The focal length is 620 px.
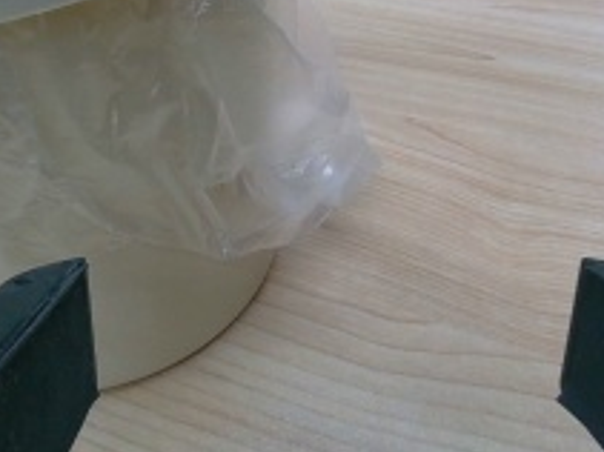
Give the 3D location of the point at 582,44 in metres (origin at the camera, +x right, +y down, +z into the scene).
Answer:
(0.129, -0.083, 0.294)

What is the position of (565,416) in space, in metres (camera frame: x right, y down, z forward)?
(0.073, 0.053, 0.172)

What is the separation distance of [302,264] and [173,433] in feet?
0.229

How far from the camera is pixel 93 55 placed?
0.104m

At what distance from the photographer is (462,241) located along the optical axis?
21.6 cm

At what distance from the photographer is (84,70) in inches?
4.11

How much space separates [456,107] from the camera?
26.6 cm

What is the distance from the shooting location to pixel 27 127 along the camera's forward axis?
10.6cm

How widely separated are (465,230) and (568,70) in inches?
4.39

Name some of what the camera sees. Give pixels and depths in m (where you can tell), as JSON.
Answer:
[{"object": "bin", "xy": [173, 301], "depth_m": 0.163}, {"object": "clear plastic liner", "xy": [27, 153]}]

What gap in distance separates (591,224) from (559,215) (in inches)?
0.42

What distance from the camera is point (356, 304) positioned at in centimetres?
19.9

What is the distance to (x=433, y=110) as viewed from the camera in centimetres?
26.4

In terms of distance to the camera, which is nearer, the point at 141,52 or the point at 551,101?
the point at 141,52

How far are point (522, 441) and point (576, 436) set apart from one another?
1.5 cm

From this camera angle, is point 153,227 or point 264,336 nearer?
point 153,227

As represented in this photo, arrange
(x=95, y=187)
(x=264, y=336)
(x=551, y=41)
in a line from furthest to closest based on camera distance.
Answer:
(x=551, y=41), (x=264, y=336), (x=95, y=187)

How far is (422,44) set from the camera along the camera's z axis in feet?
0.977
